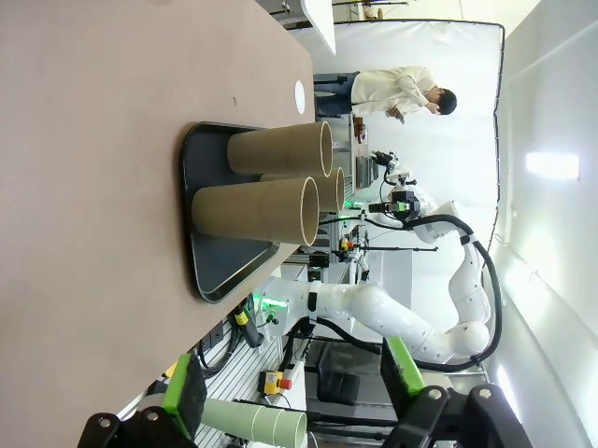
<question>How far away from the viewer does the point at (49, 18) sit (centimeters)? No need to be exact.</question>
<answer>19 centimeters</answer>
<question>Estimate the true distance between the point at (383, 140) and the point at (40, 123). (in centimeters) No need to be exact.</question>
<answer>322 centimeters</answer>
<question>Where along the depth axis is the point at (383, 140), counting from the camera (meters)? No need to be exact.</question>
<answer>3.14 meters</answer>
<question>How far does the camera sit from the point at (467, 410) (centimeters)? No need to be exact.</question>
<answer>9 centimeters</answer>
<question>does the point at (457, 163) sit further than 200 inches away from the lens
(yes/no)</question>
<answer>no</answer>
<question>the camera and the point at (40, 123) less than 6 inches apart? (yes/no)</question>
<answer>no</answer>
